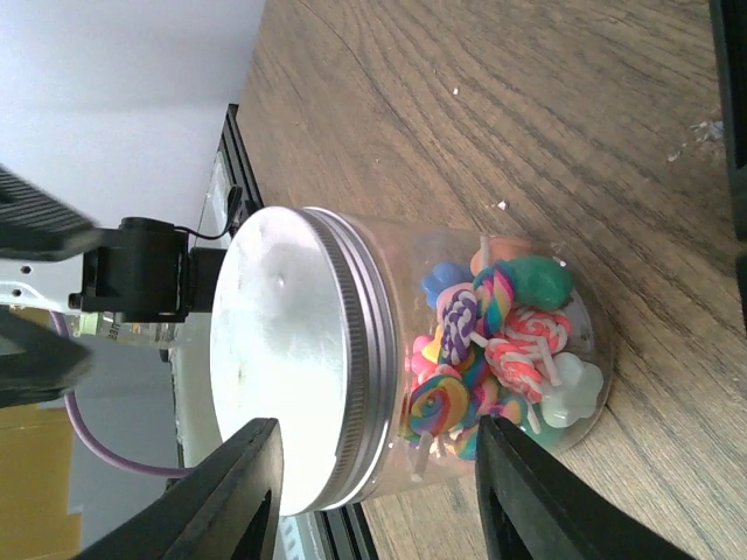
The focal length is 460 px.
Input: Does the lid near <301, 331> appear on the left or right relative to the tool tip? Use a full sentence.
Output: To center on the lid near <301, 331>, the arm must translate left.
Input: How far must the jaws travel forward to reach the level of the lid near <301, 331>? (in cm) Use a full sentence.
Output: Looking down the gripper's axis, the fingertips are behind the lid near <301, 331> by 2.3 cm.
